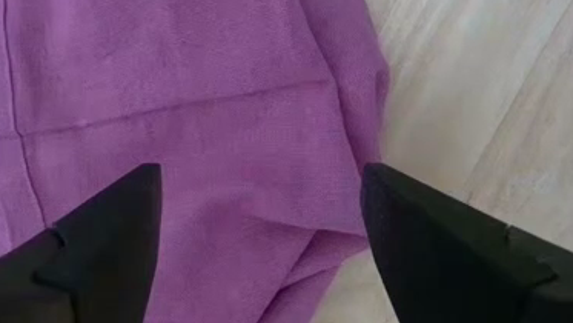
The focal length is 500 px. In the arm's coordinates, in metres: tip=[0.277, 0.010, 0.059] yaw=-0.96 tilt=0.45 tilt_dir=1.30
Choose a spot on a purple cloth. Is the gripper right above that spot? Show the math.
Purple cloth: pixel (155, 83)
Going straight down, the gripper lands at: (299, 162)
Gap right in the image ≈ -0.047 m
Gap up in the image ≈ 0.025 m
Image right, in the arm's axes = (cos(yaw), sin(yaw)) = (cos(-0.96), sin(-0.96)) = (0.574, -0.819)
Image up, in the arm's axes = (-sin(yaw), cos(yaw)) = (0.819, 0.574)
Move = gap right · image right + gap up · image up = -0.047 · (0.574, -0.819) + 0.025 · (0.819, 0.574) = (-0.007, 0.053) m
Goal = tip + move = (0.277, 0.010) + (-0.007, 0.053) = (0.270, 0.063) m
Length of the move = √((-0.007)² + 0.053²) = 0.053 m
Lined up (within 0.02 m)? 0.053 ≥ 0.02, so no
